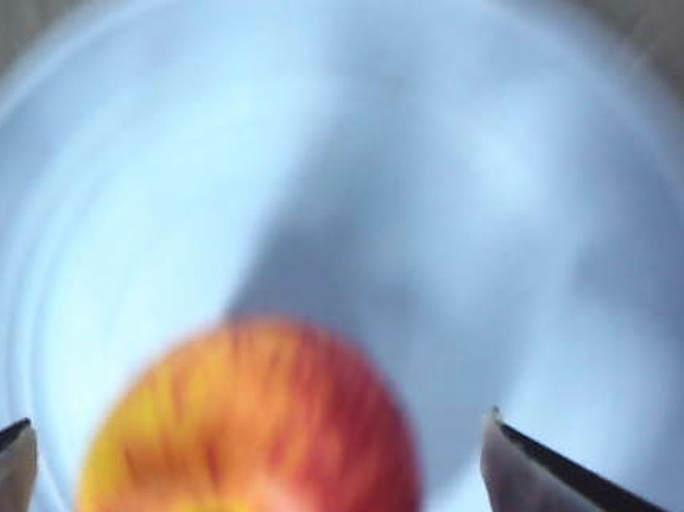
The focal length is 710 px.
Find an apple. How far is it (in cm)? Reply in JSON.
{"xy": [255, 493], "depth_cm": 12.9}
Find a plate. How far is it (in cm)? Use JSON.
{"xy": [381, 163], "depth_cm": 17.8}
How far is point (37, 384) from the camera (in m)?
0.205
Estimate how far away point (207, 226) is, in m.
0.190
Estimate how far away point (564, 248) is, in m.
0.171
